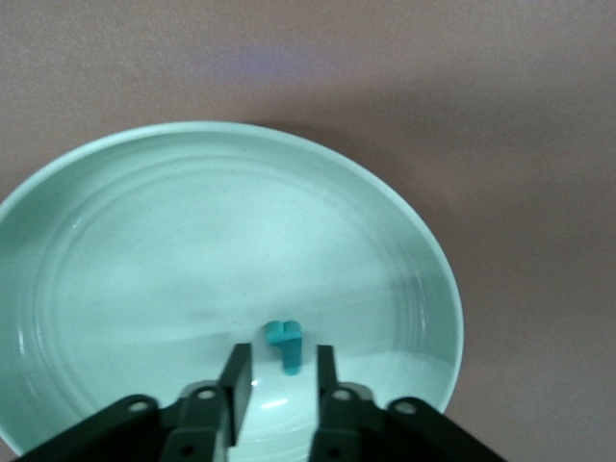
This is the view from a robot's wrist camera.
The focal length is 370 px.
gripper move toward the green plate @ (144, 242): Left: 2 inches, then up: 2 inches, then back: 0 inches.
